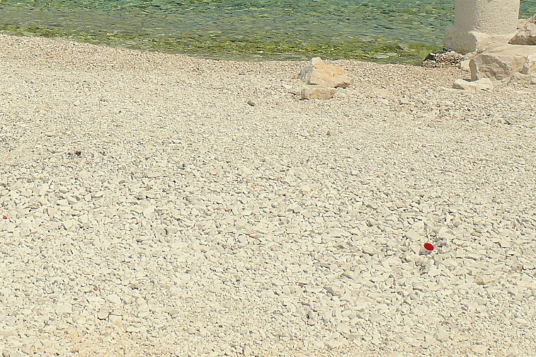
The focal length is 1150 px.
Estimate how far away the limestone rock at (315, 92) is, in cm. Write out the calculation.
Edges: (299, 92), (336, 92)
True size ≈ 38.6 cm
Size in pixels = 336 − 299 = 37 px
Depth = focal length × true size / size in pixels = 1150 × 38.6 / 37 = 1199.7 cm
